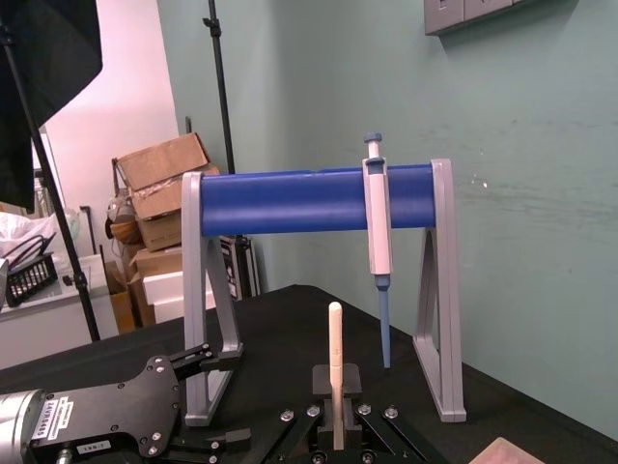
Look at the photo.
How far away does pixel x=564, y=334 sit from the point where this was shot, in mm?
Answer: About 662 millimeters
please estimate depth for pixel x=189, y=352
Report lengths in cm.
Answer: About 33.6 centimeters
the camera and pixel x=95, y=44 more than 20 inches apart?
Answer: Yep
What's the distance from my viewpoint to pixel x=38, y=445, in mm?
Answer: About 255 millimeters
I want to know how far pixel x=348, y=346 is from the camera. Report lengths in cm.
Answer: About 57.0 centimeters
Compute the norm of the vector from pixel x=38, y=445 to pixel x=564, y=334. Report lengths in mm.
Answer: About 749 millimeters
